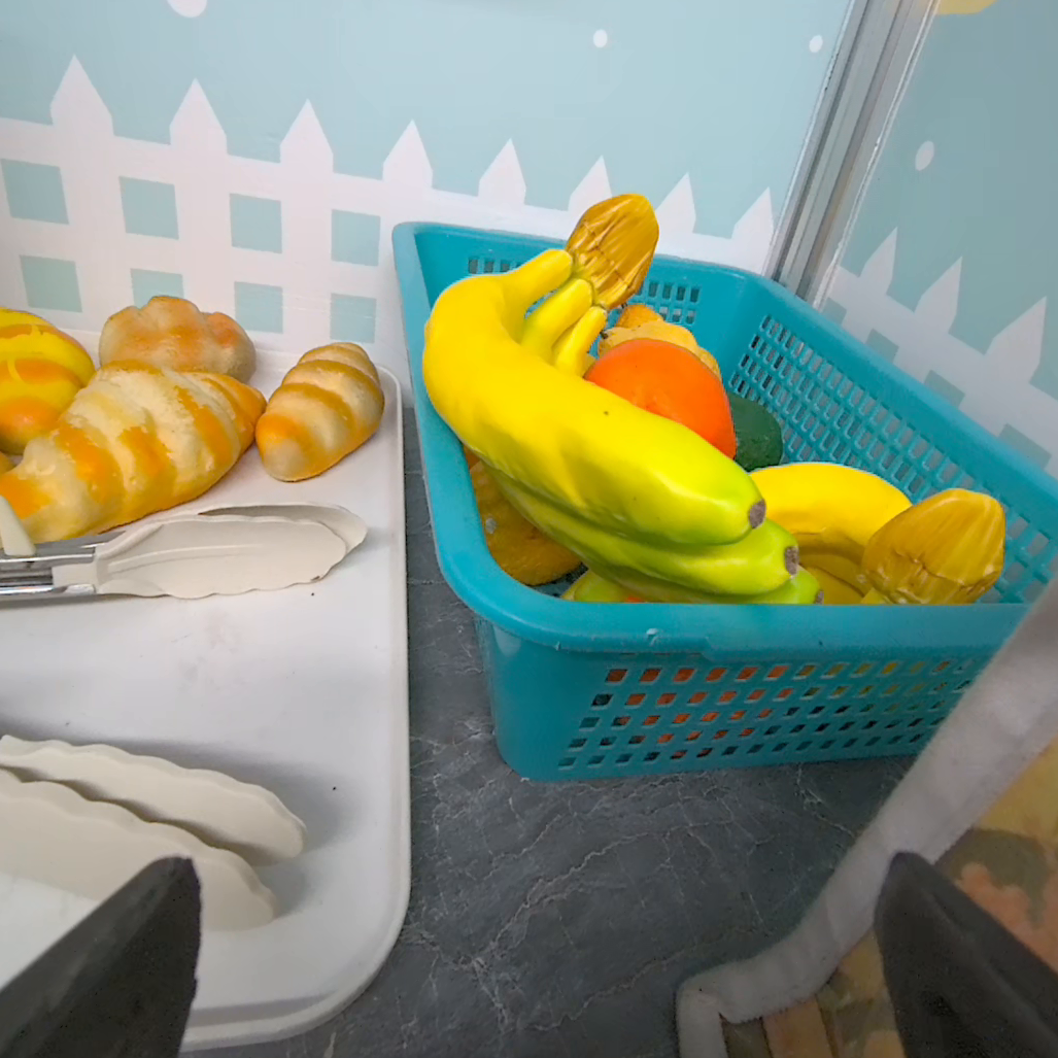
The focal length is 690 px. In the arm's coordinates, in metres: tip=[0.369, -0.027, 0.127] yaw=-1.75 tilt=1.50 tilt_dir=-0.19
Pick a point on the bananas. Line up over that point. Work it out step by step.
Bananas: at (583, 443)
Where the gripper would land: below the picture
Error right in the picture ≈ 0.010 m
Error up in the picture ≈ 0.099 m
Picture right, in the arm's axes = (cos(yaw), sin(yaw)) = (cos(-1.75), sin(-1.75)) = (-0.178, -0.984)
Picture up, in the arm's axes = (-sin(yaw), cos(yaw)) = (0.984, -0.178)
Move = error right × picture right + error up × picture up = 0.010 × (-0.178, -0.984) + 0.099 × (0.984, -0.178) = (0.096, -0.027) m
Goal = tip + move = (0.369, -0.027) + (0.096, -0.027) = (0.465, -0.054) m
Distance to move = √(0.096² + (-0.027)²) = 0.100 m
Lined up before the move (within 0.02 m)? 0.100 ≥ 0.02, so no
